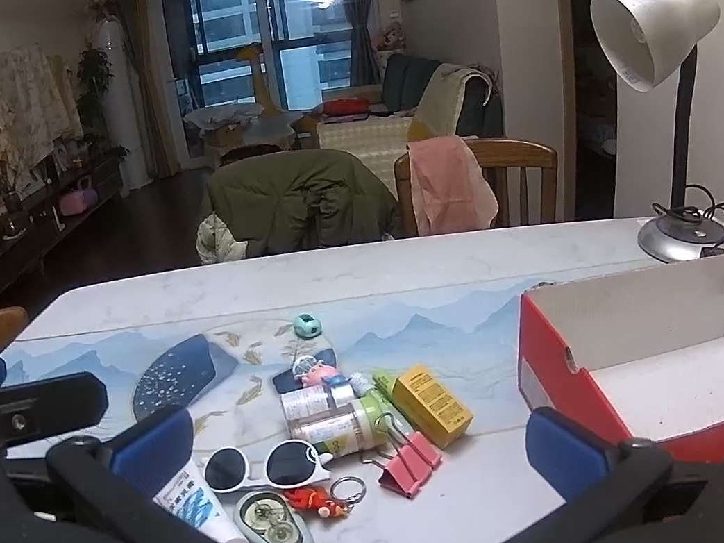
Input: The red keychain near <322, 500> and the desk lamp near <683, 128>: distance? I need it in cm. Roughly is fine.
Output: The distance separating the red keychain near <322, 500> and the desk lamp near <683, 128> is roughly 74 centimetres.
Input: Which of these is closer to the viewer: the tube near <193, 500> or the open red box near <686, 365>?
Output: Of the tube near <193, 500> and the open red box near <686, 365>, the shallower in depth is the tube.
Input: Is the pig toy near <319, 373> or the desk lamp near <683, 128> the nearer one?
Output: From the camera's viewpoint, the closer of the pig toy near <319, 373> and the desk lamp near <683, 128> is the pig toy.
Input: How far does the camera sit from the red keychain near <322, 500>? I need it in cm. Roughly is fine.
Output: In this image, the depth of the red keychain near <322, 500> is roughly 39 centimetres.
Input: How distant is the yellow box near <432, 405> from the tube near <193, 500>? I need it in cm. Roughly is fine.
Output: The tube near <193, 500> and the yellow box near <432, 405> are 22 centimetres apart.
